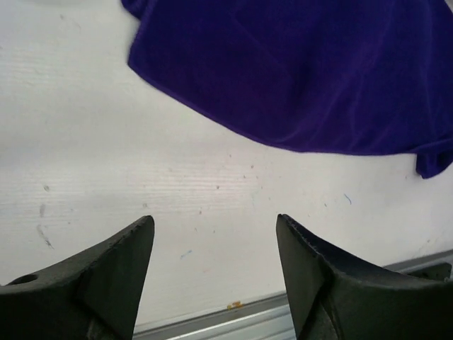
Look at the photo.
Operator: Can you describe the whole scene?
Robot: A dark blue-purple cloth is spread across the top of a worn white surface that has small marks and scratches. Two black gripper fingers reach in from the bottom corners. A grey metallic-looking strip runs along the lower right edge of the surface.
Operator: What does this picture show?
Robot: A dark blue-purple cloth lies on a scuffed white surface, with two black gripper fingers in the foreground.
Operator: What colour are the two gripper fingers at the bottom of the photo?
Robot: Black
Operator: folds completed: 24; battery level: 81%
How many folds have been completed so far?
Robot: 24 folds have been completed.
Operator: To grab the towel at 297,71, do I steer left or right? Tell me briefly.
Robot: Hmm, right.
